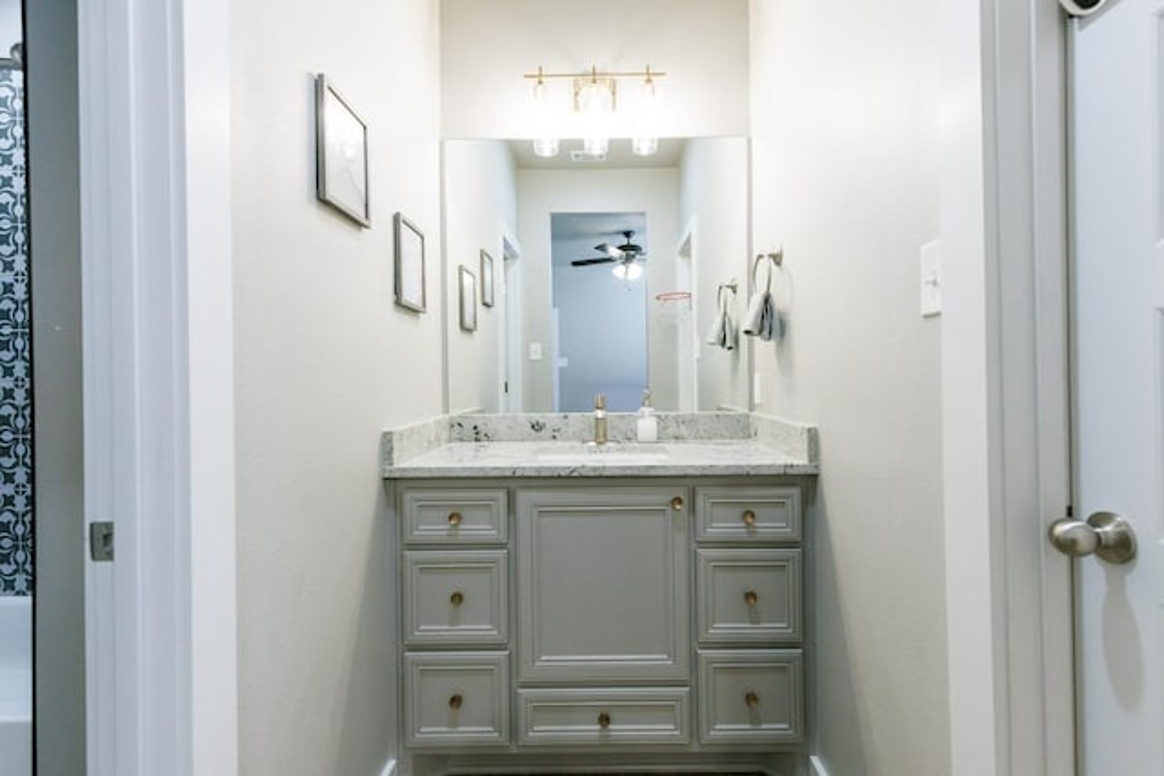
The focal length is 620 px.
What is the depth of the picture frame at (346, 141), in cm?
132.4
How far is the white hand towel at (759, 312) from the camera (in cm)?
187.6
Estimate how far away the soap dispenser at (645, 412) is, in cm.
220.1
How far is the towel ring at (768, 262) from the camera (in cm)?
196.4
